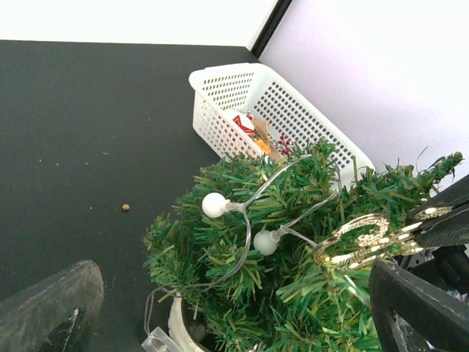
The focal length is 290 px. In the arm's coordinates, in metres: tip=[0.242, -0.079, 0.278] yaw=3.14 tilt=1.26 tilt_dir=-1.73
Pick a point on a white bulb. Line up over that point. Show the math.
White bulb: at (214, 203)
Spot straight below the gripper: below the image
Error right in the image ≈ 0.006 m
Error up in the image ≈ 0.069 m
Image right, in the arm's axes = (cos(yaw), sin(yaw)) = (cos(3.14), sin(3.14)) = (-1.000, 0.002)
Image up, in the arm's axes = (-sin(yaw), cos(yaw)) = (-0.002, -1.000)
Move = error right * image right + error up * image up = 0.006 * (-1.000, 0.002) + 0.069 * (-0.002, -1.000) = (-0.006, -0.069) m
Goal = tip + move = (0.242, -0.079) + (-0.006, -0.069) = (0.236, -0.148) m
Length of the move = sqrt((-0.006)^2 + (-0.069)^2) = 0.069 m
Lined up before the move (within 0.02 m)? 0.069 >= 0.02, so no
